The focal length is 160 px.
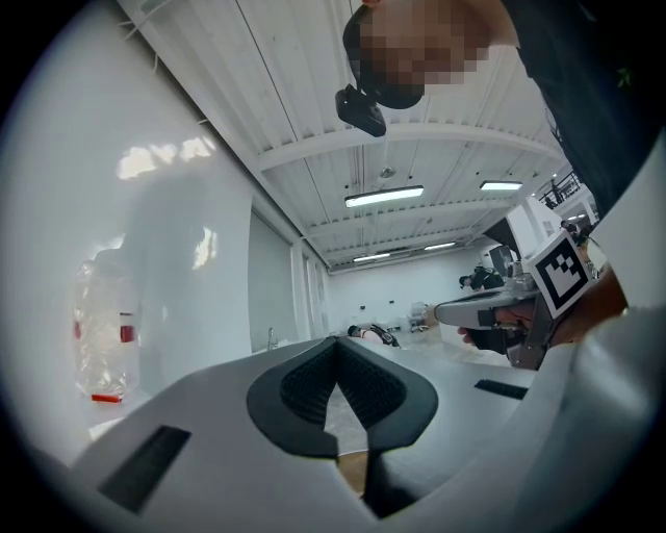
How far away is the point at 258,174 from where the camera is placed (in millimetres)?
1558

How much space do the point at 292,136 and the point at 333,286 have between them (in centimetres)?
410.1

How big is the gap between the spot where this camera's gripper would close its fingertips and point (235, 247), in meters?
1.52

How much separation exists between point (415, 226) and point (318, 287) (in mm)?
3097

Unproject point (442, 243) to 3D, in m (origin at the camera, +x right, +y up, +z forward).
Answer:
(3.546, 0.702, 4.468)

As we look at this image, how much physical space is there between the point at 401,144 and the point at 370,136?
55.6cm

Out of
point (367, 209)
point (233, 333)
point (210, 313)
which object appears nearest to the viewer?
point (210, 313)

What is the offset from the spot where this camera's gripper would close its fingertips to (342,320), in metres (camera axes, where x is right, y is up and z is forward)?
(0.294, -1.654, 4.569)

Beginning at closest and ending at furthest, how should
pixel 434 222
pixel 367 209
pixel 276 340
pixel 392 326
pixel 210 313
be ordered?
pixel 210 313
pixel 276 340
pixel 367 209
pixel 434 222
pixel 392 326

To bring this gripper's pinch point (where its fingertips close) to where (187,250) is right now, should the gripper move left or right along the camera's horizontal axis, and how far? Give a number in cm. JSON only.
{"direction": "left", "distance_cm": 96.1}

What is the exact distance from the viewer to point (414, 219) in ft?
11.17

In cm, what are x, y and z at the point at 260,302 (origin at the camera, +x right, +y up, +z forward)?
(-88.0, -46.0, 178.9)

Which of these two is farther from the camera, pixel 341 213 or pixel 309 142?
pixel 341 213

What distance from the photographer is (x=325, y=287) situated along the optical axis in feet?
14.98

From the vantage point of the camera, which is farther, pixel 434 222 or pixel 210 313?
pixel 434 222

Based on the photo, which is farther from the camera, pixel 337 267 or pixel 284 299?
pixel 337 267

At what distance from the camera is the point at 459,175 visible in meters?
2.07

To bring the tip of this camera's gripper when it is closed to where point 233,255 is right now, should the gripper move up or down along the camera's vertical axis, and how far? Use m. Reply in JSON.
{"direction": "up", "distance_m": 0.136}

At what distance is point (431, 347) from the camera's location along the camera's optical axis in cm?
275.3

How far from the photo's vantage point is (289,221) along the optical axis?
271.9 cm

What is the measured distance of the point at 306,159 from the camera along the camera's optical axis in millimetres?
1701

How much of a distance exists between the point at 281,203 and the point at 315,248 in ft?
6.00

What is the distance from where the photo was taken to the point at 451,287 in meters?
4.43

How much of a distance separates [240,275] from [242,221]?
574 mm

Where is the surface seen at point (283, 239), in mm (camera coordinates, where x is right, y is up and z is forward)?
(-930, 467, 2862)

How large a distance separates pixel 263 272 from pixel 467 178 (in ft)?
12.37

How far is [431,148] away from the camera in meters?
1.61
